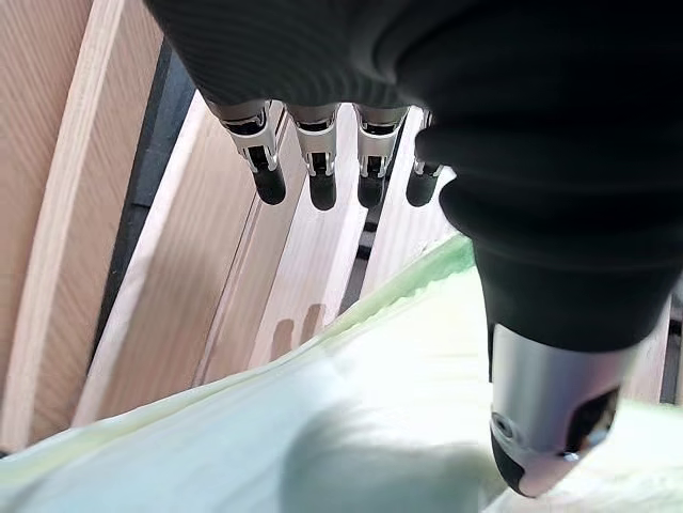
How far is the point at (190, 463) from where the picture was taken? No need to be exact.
15 centimetres from the camera.
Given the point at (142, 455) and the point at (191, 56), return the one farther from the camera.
The point at (142, 455) sits farther back.
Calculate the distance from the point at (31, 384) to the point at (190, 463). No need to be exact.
I get 8 centimetres.
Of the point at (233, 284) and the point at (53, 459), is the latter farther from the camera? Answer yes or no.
No.
